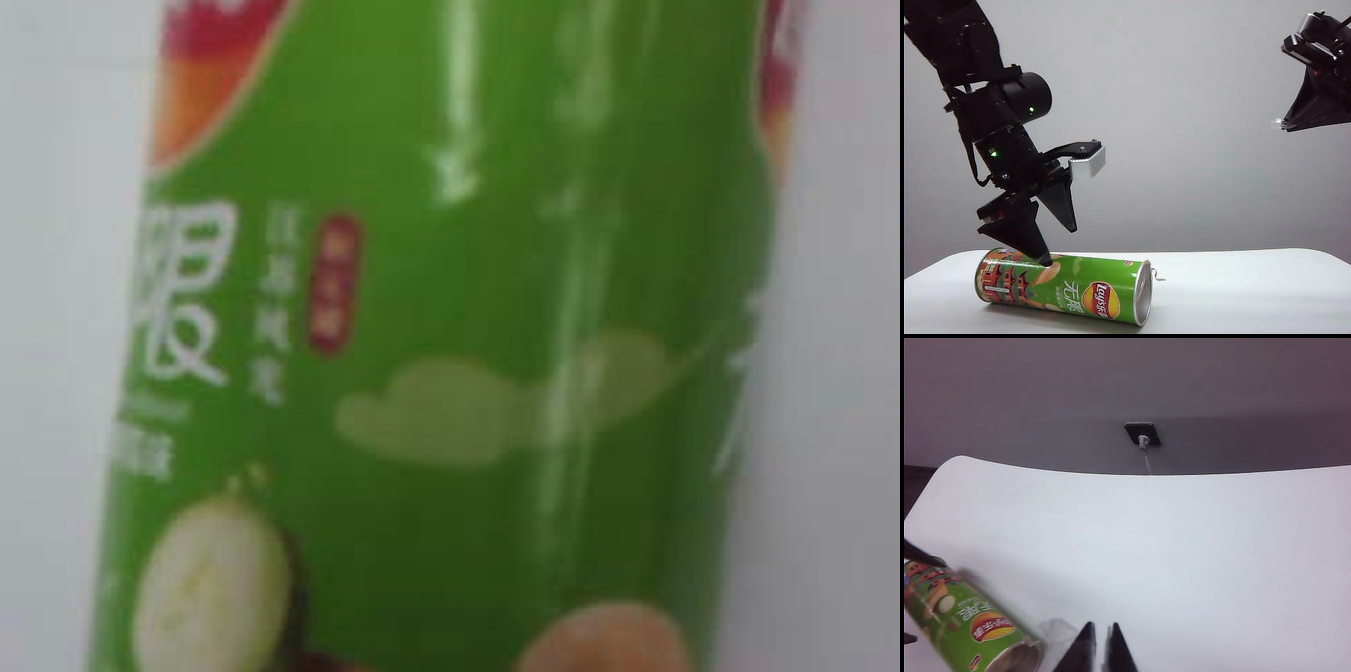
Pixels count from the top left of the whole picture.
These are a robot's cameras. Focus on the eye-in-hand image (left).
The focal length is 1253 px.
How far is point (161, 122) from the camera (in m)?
0.12
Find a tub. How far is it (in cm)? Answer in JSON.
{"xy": [483, 283], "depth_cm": 10.6}
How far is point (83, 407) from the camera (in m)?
0.19
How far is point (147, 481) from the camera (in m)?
0.12
